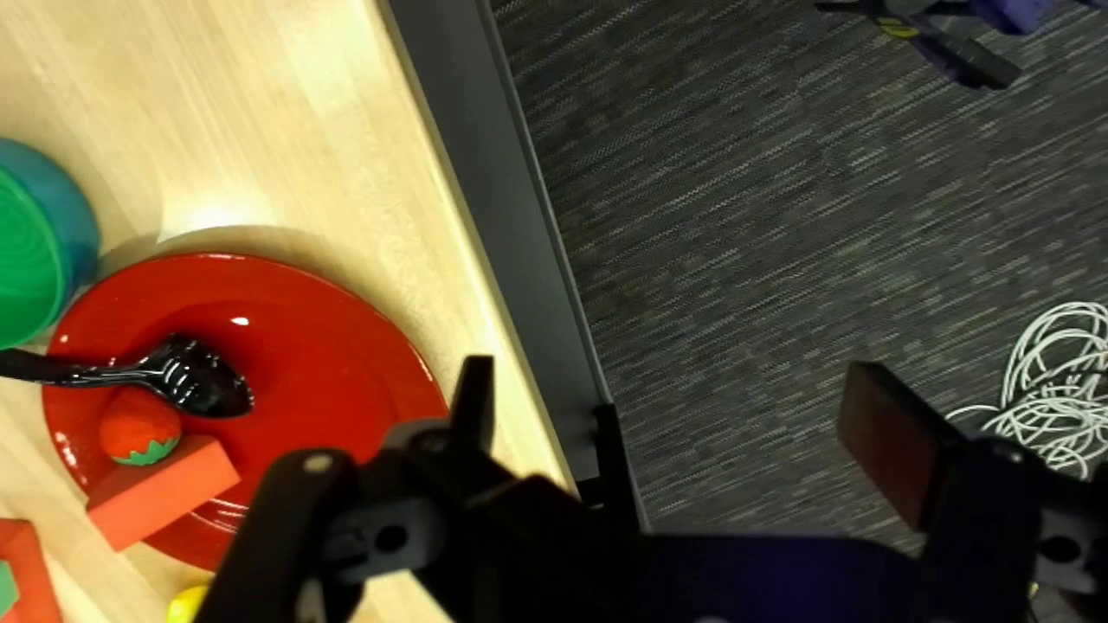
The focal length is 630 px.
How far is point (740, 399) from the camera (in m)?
1.496
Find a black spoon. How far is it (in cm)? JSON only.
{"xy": [200, 382], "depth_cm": 39.1}
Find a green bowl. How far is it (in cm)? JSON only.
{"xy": [31, 251], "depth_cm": 36.7}
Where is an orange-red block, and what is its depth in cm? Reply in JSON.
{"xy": [164, 488], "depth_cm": 39.7}
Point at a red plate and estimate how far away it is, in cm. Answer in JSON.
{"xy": [312, 346], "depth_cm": 40.0}
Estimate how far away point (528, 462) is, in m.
0.448
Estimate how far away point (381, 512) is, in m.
0.109
